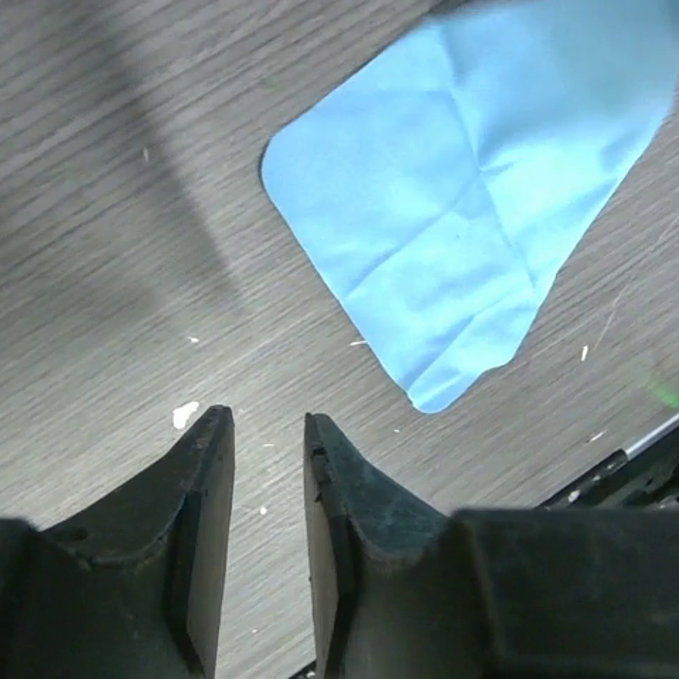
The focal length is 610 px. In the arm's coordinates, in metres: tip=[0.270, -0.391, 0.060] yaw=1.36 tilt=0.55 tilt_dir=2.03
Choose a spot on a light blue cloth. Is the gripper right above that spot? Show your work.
Light blue cloth: at (444, 176)
Where the gripper would land: (206, 338)
Offset right in the image: about 0.078 m
Offset up in the image: about 0.040 m
Image right, in the arm's axes = (cos(yaw), sin(yaw)) = (cos(1.36), sin(1.36)) = (0.209, 0.978)
Image up, in the arm's axes = (-sin(yaw), cos(yaw)) = (-0.978, 0.209)
Move = offset right * image right + offset up * image up = 0.078 * (0.209, 0.978) + 0.040 * (-0.978, 0.209) = (-0.023, 0.085) m
New position = tip + move = (0.270, -0.391) + (-0.023, 0.085) = (0.247, -0.306) m
Distance to move = sqrt((-0.023)^2 + 0.085^2) = 0.088 m
Lined up (within 0.02 m)? 0.088 >= 0.02, so no
